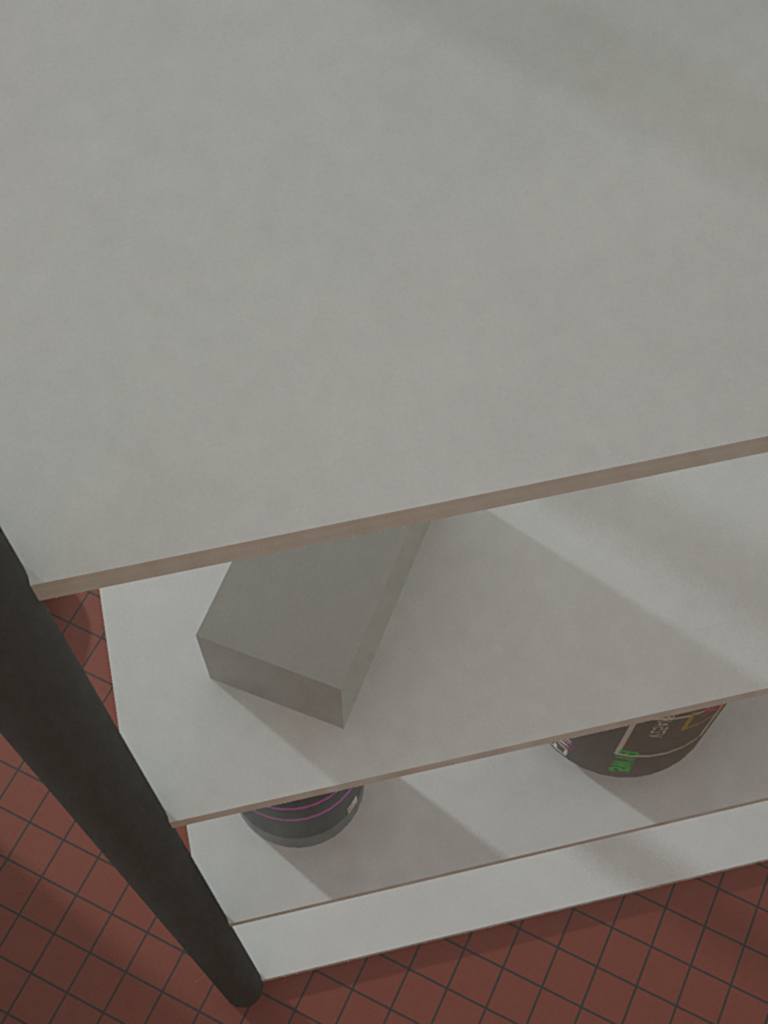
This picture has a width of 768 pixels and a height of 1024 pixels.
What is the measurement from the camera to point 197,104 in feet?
0.802

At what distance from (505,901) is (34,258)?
466mm

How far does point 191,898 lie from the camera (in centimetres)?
38.1

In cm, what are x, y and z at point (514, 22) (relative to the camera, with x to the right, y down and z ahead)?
(2.6, -9.7, 25.5)

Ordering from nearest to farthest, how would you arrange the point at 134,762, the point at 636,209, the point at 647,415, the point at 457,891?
the point at 647,415, the point at 636,209, the point at 134,762, the point at 457,891

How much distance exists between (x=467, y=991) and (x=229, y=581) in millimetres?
351

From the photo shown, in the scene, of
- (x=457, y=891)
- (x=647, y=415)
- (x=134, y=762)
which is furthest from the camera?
(x=457, y=891)

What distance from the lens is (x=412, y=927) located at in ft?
1.994

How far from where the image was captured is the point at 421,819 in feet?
1.580

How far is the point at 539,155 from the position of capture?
23.9cm

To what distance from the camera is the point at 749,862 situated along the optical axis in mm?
622

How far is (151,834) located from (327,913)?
320mm

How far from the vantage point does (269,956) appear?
0.601 m

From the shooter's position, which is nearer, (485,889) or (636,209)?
(636,209)

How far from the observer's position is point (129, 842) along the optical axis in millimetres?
305

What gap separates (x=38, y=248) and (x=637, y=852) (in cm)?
48.6

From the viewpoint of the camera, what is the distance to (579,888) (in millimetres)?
616

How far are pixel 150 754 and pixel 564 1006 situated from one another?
0.340m

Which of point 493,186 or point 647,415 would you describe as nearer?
point 647,415

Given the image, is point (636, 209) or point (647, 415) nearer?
point (647, 415)

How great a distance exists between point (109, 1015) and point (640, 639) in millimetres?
369

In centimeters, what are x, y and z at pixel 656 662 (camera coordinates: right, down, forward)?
(7.5, 4.1, 35.2)

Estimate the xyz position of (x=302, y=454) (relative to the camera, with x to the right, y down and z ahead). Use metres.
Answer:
(-0.013, -0.009, 0.209)
